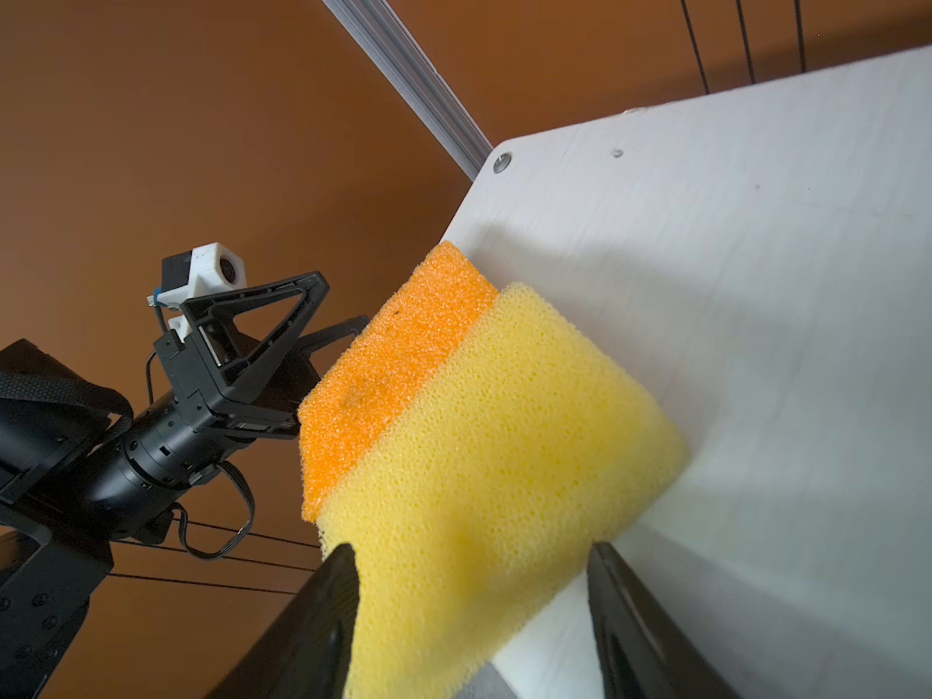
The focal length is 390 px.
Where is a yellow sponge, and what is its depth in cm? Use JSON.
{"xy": [529, 452], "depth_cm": 10.7}
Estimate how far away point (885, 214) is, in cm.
9.8
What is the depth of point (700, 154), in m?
0.14
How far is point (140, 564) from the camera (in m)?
0.48
